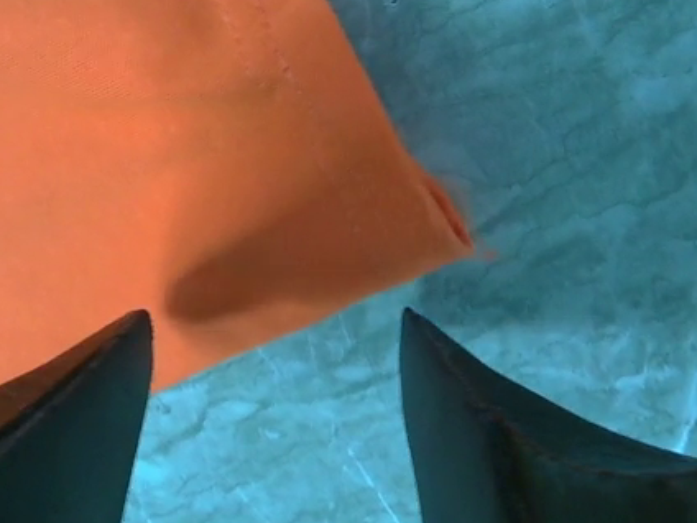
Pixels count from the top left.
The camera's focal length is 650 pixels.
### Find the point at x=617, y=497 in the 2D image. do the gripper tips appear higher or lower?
higher

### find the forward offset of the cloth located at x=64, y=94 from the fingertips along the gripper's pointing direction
~3.7 cm

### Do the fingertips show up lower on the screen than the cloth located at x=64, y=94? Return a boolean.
true

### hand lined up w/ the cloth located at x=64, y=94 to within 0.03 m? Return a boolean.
false

